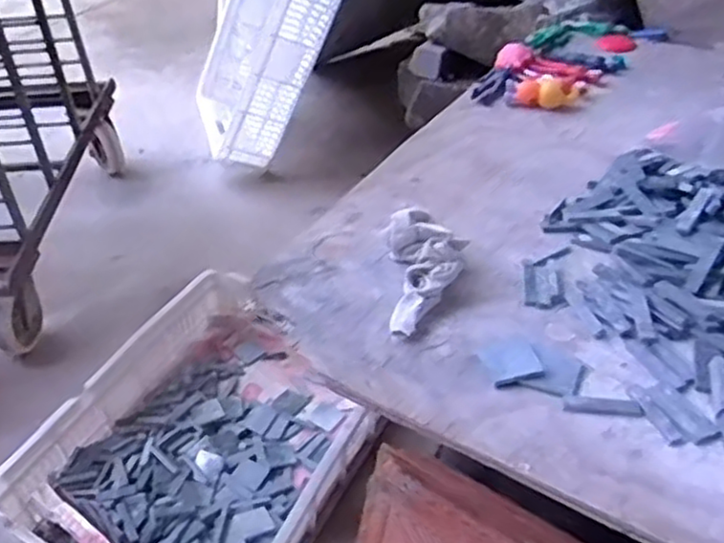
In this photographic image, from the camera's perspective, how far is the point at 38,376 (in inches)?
49.55

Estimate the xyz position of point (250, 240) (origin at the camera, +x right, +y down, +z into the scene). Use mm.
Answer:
(-269, -73, 1676)

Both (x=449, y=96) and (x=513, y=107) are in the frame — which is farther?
(x=449, y=96)

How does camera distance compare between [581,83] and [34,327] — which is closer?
[581,83]

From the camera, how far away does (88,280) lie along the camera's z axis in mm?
1434

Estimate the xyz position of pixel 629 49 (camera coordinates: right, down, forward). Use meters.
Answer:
(0.418, -0.349, 1.202)

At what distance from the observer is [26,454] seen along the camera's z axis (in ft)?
3.27

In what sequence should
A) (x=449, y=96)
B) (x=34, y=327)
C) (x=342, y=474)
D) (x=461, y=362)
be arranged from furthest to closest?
(x=449, y=96), (x=34, y=327), (x=342, y=474), (x=461, y=362)

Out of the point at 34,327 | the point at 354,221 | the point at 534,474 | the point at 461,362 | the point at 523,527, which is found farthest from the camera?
the point at 34,327

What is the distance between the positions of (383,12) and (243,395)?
1234mm

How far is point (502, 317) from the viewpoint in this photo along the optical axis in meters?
0.71

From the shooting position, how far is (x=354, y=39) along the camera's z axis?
6.916 feet

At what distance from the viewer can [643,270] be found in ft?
2.44

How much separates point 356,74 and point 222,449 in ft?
5.22

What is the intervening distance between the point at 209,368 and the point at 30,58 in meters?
0.75

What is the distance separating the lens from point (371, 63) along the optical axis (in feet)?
7.76

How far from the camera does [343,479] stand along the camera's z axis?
1.02 metres

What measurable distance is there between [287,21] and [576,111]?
2.437ft

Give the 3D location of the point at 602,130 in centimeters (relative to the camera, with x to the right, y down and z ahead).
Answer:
(32.0, -18.8, 101.4)

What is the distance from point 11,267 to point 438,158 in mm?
804

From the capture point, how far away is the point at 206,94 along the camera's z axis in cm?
198.1

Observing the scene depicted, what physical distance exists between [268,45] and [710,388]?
47.99 inches

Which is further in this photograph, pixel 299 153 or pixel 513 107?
pixel 299 153
